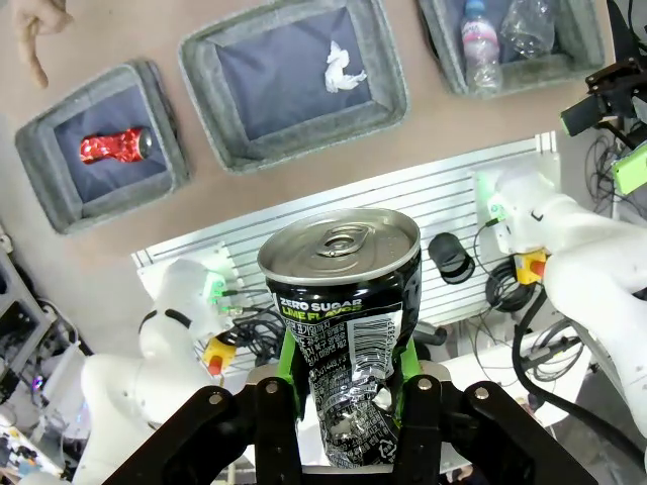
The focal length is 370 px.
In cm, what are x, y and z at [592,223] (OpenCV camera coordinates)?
(45.2, -4.2, 51.1)

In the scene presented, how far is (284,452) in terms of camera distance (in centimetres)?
8.2

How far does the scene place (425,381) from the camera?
0.11 m

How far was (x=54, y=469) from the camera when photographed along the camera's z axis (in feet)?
4.54

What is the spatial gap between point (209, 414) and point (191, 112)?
0.55m

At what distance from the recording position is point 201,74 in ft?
1.60

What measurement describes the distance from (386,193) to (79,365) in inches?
88.58

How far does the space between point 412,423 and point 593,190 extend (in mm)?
2045

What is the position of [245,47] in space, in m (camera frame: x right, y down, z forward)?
(-0.124, -0.302, 0.486)

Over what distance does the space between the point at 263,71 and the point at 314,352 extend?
1.662 ft

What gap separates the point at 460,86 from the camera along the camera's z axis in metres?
0.47

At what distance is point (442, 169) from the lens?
75.3cm

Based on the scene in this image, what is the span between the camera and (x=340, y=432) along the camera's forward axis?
4.81 inches

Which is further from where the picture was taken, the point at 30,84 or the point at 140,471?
the point at 30,84

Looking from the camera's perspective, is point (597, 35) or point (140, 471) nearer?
point (140, 471)

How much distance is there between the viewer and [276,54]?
0.50m

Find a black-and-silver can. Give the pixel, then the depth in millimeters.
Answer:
[342,303], 102 millimeters

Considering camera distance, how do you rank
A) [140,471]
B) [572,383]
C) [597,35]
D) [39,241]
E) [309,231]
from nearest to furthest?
[140,471] < [309,231] < [597,35] < [572,383] < [39,241]
